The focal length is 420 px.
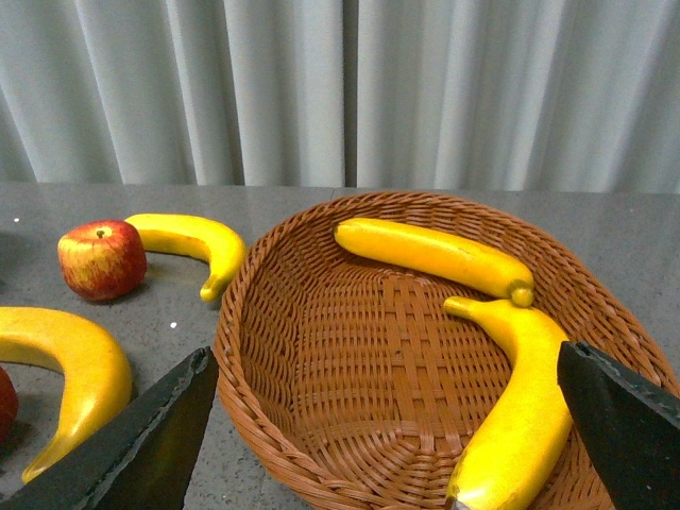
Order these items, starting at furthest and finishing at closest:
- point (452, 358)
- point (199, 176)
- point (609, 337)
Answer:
point (199, 176), point (452, 358), point (609, 337)

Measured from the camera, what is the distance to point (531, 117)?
1.908ft

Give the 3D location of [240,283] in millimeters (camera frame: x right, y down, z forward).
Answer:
(-70, 16, 297)

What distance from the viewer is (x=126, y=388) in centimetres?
26.6

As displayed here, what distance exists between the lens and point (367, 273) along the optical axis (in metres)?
0.404

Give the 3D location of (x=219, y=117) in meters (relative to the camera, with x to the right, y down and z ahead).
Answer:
(-0.179, -0.211, 0.623)

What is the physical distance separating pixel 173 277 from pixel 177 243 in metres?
0.039

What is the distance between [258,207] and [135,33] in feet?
0.963

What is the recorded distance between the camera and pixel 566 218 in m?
0.538

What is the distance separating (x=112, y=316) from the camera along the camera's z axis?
36.7cm

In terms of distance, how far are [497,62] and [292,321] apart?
46.8 cm

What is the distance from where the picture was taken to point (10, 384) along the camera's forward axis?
0.265 metres

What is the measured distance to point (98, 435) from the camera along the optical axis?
7.1 cm

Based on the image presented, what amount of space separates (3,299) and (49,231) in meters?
0.151

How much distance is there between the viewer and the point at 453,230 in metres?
0.411

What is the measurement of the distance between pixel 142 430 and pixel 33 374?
0.307m

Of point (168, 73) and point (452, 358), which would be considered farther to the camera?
point (168, 73)

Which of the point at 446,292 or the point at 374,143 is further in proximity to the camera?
the point at 374,143

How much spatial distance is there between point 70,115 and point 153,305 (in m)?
0.446

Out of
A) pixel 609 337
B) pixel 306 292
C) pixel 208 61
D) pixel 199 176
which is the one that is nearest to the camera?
pixel 609 337

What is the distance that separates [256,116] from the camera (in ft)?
1.991

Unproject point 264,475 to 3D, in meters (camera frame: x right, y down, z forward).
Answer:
(-0.043, 0.122, 0.237)
